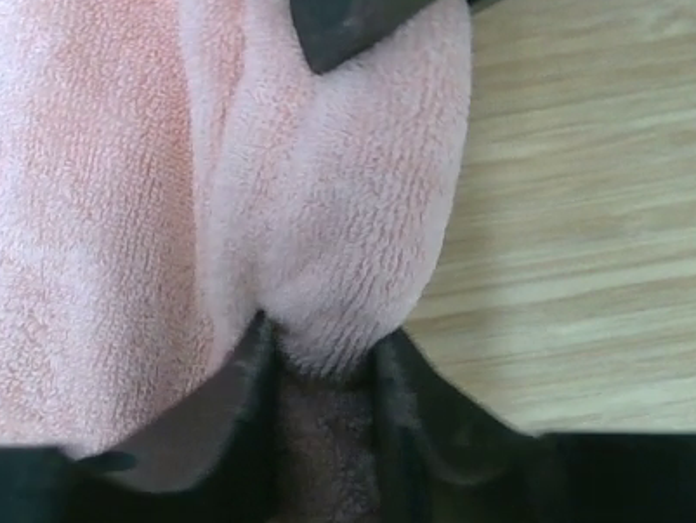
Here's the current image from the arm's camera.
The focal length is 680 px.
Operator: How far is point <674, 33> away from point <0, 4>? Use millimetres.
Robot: 149 mm
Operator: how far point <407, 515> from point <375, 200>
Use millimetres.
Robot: 55 mm
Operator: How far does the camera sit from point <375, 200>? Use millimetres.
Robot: 122 mm
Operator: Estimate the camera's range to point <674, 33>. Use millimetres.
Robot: 153 mm
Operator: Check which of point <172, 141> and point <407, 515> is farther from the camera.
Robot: Point <172, 141>
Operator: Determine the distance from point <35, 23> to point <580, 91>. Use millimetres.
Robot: 121 mm
